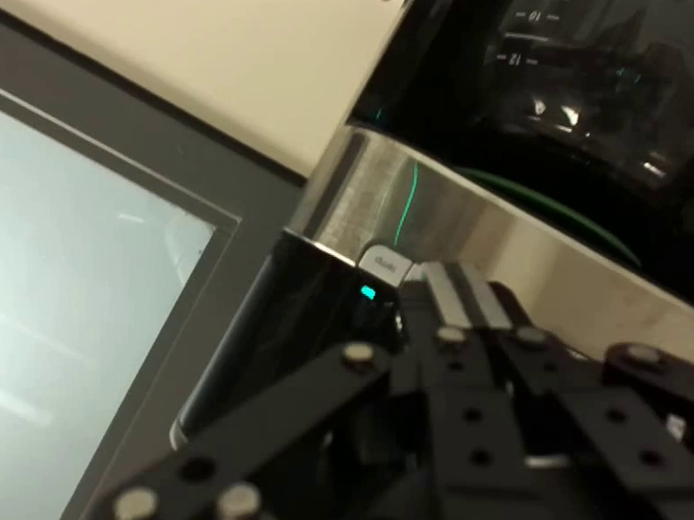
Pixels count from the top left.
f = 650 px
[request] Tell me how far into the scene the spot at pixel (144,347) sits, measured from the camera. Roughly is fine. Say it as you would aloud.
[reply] sixty-five centimetres
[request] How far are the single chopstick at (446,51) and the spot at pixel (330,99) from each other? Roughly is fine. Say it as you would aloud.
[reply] single chopstick not found
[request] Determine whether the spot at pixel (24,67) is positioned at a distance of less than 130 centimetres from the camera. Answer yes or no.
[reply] yes
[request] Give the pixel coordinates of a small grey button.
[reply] (385,263)
